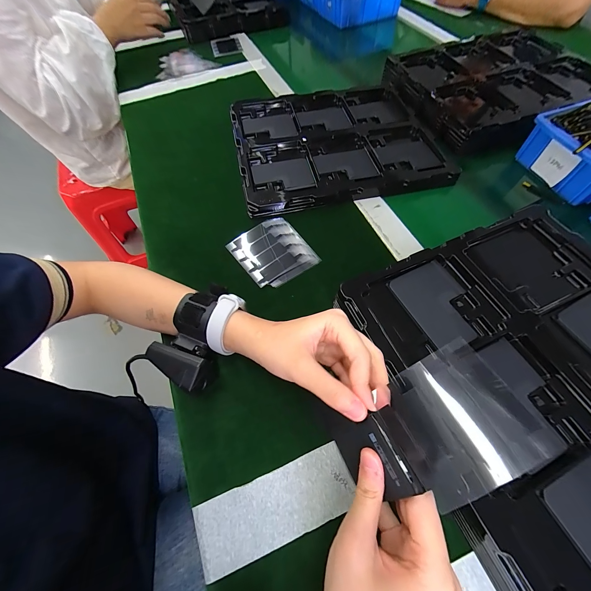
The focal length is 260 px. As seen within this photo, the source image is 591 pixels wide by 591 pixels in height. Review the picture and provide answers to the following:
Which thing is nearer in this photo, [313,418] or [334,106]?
[313,418]

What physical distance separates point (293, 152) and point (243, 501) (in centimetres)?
47.2

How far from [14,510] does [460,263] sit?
47.7cm

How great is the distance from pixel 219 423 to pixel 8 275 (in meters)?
0.225

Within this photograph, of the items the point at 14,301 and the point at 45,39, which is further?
the point at 45,39

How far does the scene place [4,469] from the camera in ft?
0.714

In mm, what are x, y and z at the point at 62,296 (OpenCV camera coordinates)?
(-229, 1, 256)

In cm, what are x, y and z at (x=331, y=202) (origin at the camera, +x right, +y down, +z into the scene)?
(5.3, -13.8, 38.5)

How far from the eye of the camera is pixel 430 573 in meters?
0.138

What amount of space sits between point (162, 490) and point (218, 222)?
0.423 metres

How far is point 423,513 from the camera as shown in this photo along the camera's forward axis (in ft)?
0.497

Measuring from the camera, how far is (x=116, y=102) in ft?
2.015

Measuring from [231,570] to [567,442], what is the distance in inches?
11.28

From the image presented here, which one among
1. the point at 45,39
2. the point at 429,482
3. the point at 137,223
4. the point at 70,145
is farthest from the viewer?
the point at 137,223

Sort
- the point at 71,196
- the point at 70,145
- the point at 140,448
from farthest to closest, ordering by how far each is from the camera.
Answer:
the point at 71,196, the point at 70,145, the point at 140,448

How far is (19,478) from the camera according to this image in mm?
226

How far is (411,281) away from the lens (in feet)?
0.934

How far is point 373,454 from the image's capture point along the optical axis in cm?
17.7

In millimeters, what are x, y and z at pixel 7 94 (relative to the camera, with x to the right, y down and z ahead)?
(-599, -418, 541)

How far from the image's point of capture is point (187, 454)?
0.819 ft

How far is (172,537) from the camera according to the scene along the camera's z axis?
334mm

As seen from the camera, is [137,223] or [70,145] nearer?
[70,145]

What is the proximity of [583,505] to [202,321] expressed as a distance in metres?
0.328
